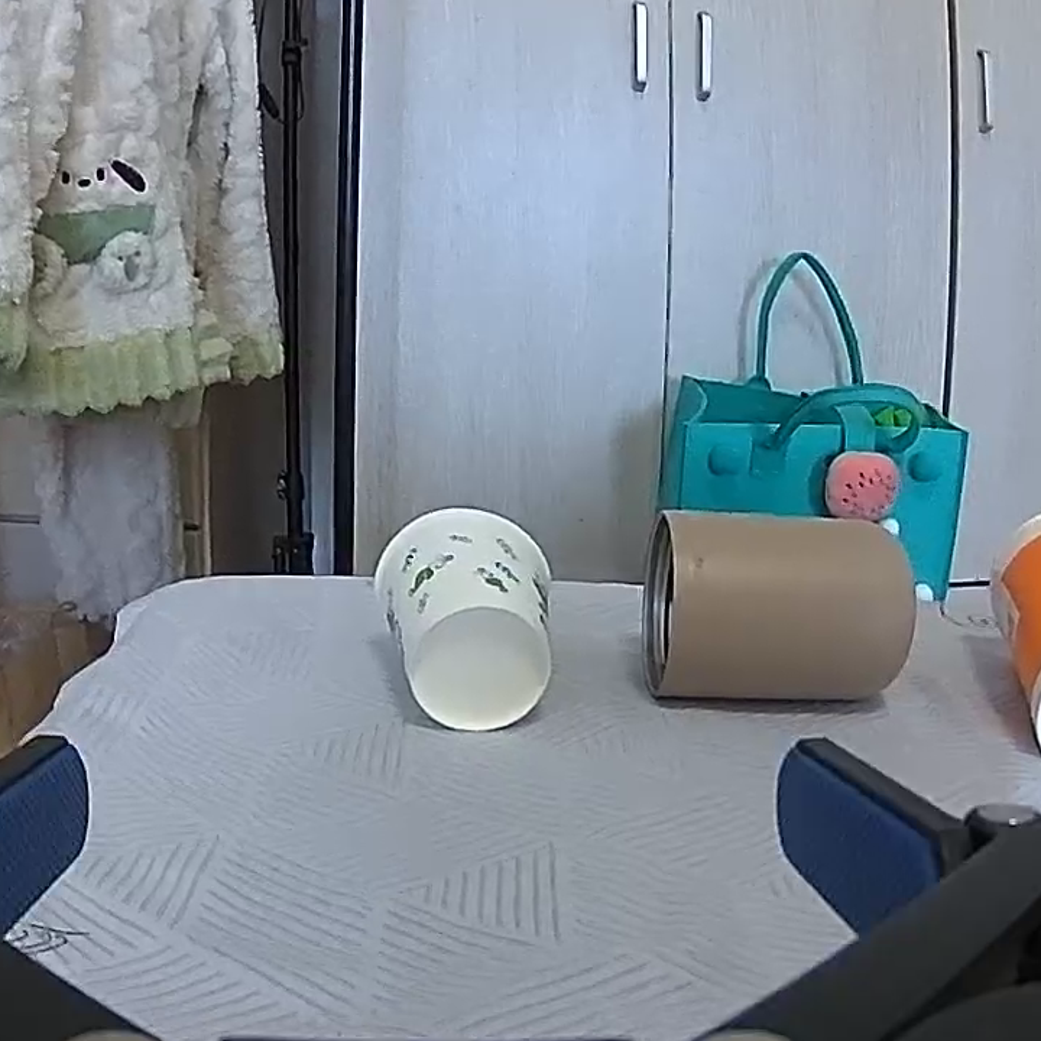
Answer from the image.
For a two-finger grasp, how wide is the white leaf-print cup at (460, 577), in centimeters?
Best guess: 6.2 cm.

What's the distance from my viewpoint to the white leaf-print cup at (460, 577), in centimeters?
Estimated at 39.3 cm.

